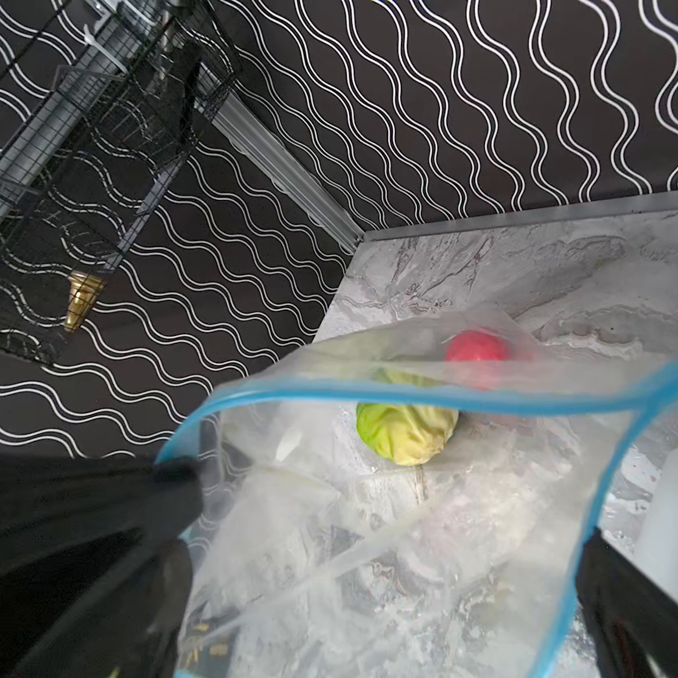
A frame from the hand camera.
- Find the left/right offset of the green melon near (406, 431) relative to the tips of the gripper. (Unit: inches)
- 0.9 in right
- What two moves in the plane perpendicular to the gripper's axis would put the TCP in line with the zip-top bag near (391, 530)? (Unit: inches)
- 0.4 in right / 9.5 in down
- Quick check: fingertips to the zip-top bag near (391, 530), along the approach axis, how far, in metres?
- roughly 0.198 m
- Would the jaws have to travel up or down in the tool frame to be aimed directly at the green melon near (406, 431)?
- down
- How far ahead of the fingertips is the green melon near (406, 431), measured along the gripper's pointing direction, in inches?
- roughly 8.4 in
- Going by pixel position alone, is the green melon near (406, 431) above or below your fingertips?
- above
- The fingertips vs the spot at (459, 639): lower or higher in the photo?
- higher
